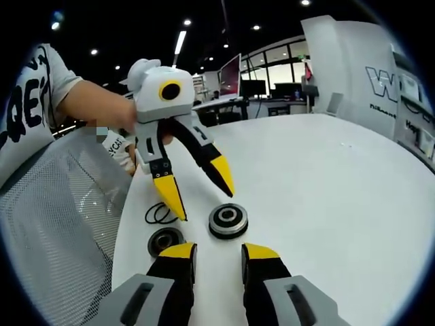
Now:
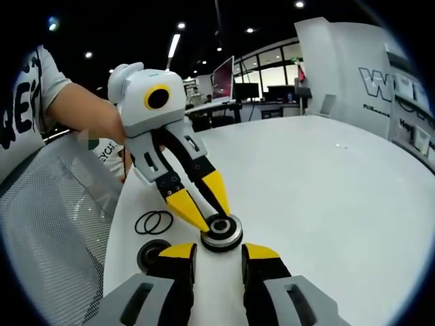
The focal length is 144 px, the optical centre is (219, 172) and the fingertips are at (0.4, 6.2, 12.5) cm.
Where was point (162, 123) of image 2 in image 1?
[173, 114]
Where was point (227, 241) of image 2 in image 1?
[233, 229]
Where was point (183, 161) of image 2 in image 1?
[191, 149]
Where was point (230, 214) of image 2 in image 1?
[237, 205]
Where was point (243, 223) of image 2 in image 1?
[248, 213]
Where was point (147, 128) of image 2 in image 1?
[160, 116]
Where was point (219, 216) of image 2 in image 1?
[227, 206]
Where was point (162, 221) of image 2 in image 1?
[171, 212]
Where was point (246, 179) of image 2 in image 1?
[252, 173]
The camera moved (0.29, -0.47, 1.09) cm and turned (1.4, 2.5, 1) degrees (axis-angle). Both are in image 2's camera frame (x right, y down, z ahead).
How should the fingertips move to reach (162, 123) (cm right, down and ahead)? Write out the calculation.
In image 1: (173, 114)
Lens distortion: small
Without the rotation = (173, 114) rotated by (-1.4, -2.5, -1) degrees = (165, 118)
Parallax in y = 118 − 123 = -5 px, too small to triangulate
Estimated depth ≈ 15.0 cm
Right of the camera ≈ -6.6 cm
Down from the camera ≈ -5.5 cm
From the fingertips = (right, down, depth) − fingertips = (-6.6, -5.5, 15.0) − (0.4, 6.2, 12.5) = (-7.0, -11.7, 2.5) cm
If I closed now, would that point be between the fingertips? no
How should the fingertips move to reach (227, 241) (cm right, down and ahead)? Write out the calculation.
In image 1: (233, 229)
Lens distortion: small
Without the rotation = (233, 229) rotated by (-1.4, -2.5, -1) degrees = (228, 233)
Parallax in y = 233 − 241 = -8 px, too small to triangulate
Estimated depth ≈ 12.0 cm
Right of the camera ≈ 0.7 cm
Down from the camera ≈ 6.3 cm
From the fingertips = (right, down, depth) − fingertips = (0.7, 6.3, 12.0) − (0.4, 6.2, 12.5) = (0.3, 0.1, -0.5) cm
If I closed now, would that point be between the fingertips? yes
